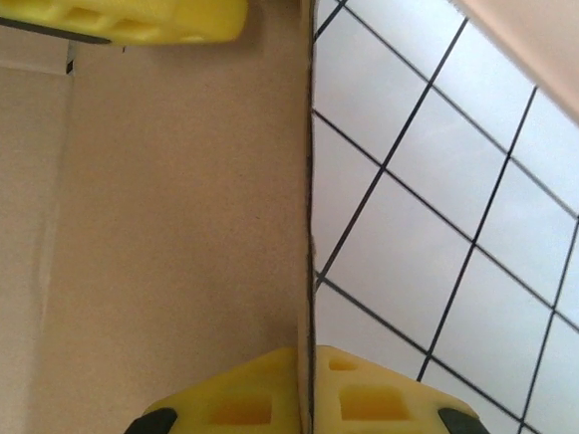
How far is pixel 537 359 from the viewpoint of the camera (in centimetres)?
31.3

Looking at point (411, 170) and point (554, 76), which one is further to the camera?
point (554, 76)

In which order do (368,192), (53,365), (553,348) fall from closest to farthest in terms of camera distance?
1. (53,365)
2. (368,192)
3. (553,348)

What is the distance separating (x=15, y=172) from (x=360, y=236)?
0.208m

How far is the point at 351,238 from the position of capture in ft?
0.905

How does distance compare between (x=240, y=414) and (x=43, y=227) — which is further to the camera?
(x=43, y=227)

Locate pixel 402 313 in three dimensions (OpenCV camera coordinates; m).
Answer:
(0.080, 0.068, 0.277)

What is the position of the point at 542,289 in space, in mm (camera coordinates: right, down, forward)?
(219, 62, 333)

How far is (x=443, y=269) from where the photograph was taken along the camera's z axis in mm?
299

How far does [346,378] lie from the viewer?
7.3 centimetres

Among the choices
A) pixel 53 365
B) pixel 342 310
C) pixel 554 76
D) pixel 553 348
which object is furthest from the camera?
pixel 554 76

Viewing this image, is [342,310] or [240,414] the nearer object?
[240,414]

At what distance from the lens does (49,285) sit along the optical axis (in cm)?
19.5

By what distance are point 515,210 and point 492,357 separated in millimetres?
130

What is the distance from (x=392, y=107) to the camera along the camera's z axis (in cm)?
31.7

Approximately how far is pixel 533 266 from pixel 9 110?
0.392 metres

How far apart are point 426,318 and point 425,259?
43 mm

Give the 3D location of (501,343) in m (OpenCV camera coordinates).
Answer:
(0.167, 0.100, 0.303)

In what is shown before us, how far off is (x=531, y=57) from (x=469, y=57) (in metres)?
0.089

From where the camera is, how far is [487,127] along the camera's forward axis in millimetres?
352

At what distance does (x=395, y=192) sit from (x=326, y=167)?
5.9 centimetres

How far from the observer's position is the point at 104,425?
175 millimetres

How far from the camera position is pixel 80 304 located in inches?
7.43
